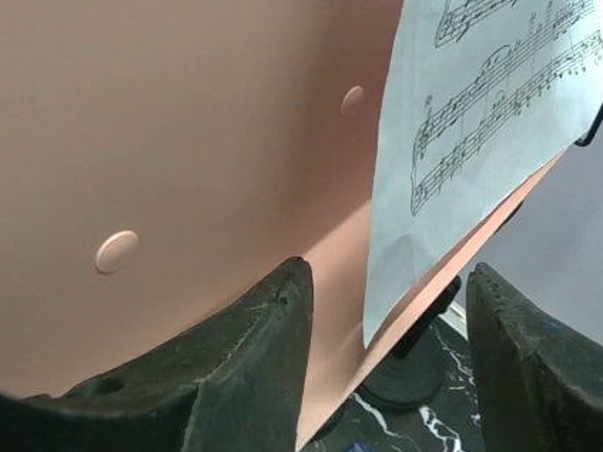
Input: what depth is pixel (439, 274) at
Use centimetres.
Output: It's about 17.7 centimetres away.
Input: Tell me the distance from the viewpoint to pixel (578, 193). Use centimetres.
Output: 57.2 centimetres or so.
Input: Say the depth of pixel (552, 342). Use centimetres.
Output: It's 9.0 centimetres away.
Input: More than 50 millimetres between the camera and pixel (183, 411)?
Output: Yes.
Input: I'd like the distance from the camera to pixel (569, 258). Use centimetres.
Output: Looks like 61.7 centimetres.
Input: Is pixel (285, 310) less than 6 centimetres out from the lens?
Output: No.
